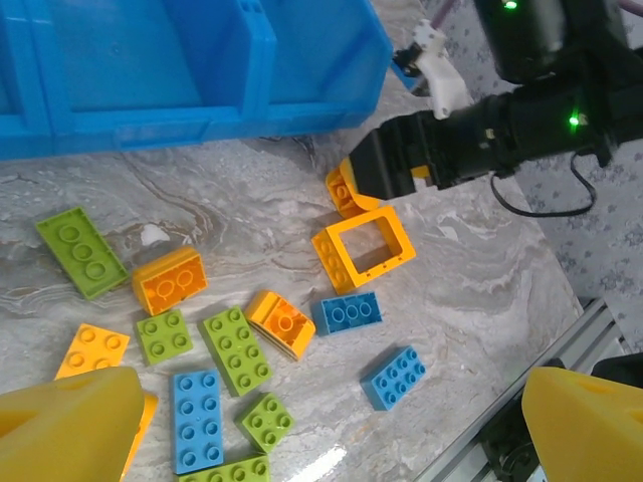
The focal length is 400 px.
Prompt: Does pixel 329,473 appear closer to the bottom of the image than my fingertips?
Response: Yes.

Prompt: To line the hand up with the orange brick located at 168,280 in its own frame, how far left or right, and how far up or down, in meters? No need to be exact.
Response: Move the gripper 0.12 m to the left and 0.08 m down.

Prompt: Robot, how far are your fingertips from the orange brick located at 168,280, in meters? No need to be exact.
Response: roughly 0.23 m

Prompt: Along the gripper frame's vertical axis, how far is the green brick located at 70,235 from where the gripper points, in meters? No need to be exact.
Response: The up/down offset of the green brick located at 70,235 from the tool axis, in the tool frame, is 0.05 m down.

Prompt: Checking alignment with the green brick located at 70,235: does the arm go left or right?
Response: Left for the green brick located at 70,235.

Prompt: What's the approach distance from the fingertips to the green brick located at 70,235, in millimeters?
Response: About 185 mm, forward only.

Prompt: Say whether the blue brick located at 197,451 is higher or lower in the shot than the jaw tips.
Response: In the shot, the blue brick located at 197,451 appears lower than the jaw tips.

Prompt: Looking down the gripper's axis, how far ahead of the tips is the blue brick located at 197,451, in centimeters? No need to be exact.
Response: It's 11 cm.

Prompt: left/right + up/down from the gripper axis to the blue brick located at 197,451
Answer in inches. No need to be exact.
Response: The alignment correction needed for the blue brick located at 197,451 in the gripper's frame is 4 in to the left and 7 in down.

